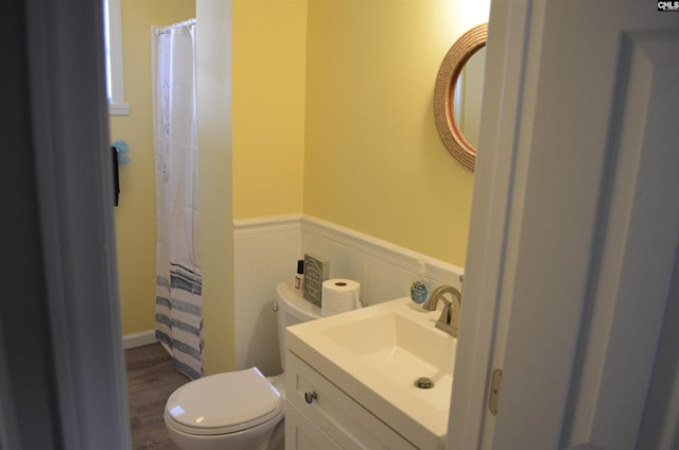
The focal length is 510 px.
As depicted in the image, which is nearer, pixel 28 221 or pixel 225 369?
pixel 28 221

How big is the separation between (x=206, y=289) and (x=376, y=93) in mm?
1245

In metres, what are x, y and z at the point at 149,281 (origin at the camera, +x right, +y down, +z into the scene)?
(-1.16, 0.35, 3.12)

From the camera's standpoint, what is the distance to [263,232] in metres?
2.24

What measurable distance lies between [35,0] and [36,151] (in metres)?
0.08

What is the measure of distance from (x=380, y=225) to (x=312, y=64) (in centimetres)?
77

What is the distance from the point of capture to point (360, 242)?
2.04 m

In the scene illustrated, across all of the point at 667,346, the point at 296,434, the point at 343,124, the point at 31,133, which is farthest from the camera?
the point at 343,124

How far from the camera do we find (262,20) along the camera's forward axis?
2057mm

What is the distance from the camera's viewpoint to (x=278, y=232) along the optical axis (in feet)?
7.52

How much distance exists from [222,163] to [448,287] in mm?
1146

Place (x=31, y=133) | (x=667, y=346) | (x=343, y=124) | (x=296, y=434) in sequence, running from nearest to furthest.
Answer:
(x=31, y=133)
(x=667, y=346)
(x=296, y=434)
(x=343, y=124)

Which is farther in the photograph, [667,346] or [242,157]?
[242,157]

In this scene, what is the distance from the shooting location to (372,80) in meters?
1.91

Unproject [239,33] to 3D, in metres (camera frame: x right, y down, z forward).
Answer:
(-0.39, -0.75, 2.01)

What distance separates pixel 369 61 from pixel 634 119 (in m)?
1.33

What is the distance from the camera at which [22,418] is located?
308 millimetres

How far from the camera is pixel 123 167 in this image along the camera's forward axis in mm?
2887

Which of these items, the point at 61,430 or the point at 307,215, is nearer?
the point at 61,430

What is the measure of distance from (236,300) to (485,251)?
151cm

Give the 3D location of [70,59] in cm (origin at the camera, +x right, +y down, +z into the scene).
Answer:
(-15, -9, 29)

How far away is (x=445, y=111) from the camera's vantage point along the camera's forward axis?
1.62 m

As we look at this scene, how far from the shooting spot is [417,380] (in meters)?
1.47
